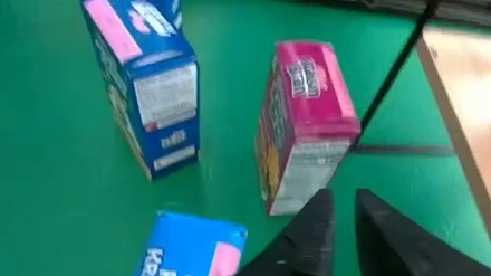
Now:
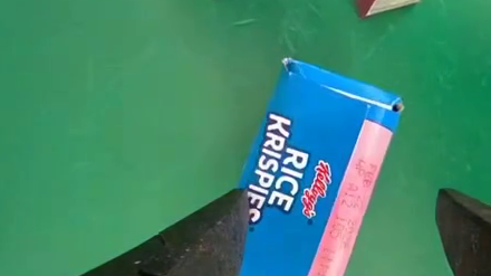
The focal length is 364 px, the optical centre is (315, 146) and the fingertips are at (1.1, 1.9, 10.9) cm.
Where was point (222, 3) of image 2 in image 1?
[158, 187]
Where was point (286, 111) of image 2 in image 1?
[159, 244]
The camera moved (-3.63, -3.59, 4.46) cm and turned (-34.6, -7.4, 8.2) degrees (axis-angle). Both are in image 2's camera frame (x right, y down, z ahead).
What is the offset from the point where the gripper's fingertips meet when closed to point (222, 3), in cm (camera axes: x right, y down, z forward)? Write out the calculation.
Same point in image 1: (158, 187)
Lens distortion: small
Corrected for the turn = (158, 187) rotated by (34.6, 7.4, -8.2) degrees = (190, -23)
Parallax in x = 190 - 222 = -32 px
Pixels from centre = 190 - 315 = -125 px
Depth = (focal length * move right - pixels from centre * move ahead) / parallax = (364 * (-3.63) - (-125) * 4.46) / (-32) = (-1321.32 - (-557.5)) / (-32) = -763.82 / (-32) = 23.9 cm
Right of the camera = (x - centre x) * depth / focal length = (222 - 315) * 23.9 / 364 = -6.1 cm
Down from the camera = (y - centre y) * depth / focal length = (3 - 146) * 23.9 / 364 = -9.4 cm
Offset = (right, down, depth) - fingertips = (-6.1, -9.4, 23.9) - (1.1, 1.9, 10.9) = (-7.2, -11.3, 13.0) cm
Between the fingers? no
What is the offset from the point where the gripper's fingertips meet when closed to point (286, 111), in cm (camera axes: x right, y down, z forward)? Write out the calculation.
Same point in image 1: (159, 244)
Lens distortion: small
Corrected for the turn = (159, 244) rotated by (34.6, 7.4, -8.2) degrees = (211, 36)
Parallax in x = 211 - 286 = -75 px
Pixels from centre = 211 - 315 = -104 px
Depth = (focal length * move right - pixels from centre * move ahead) / parallax = (364 * (-3.63) - (-104) * 4.46) / (-75) = (-1321.32 - (-463.84)) / (-75) = -857.48 / (-75) = 11.4 cm
Right of the camera = (x - centre x) * depth / focal length = (286 - 315) * 11.4 / 364 = -0.9 cm
Down from the camera = (y - centre y) * depth / focal length = (111 - 146) * 11.4 / 364 = -1.1 cm
Offset = (right, down, depth) - fingertips = (-0.9, -1.1, 11.4) - (1.1, 1.9, 10.9) = (-2.0, -3.0, 0.5) cm
Between the fingers? no
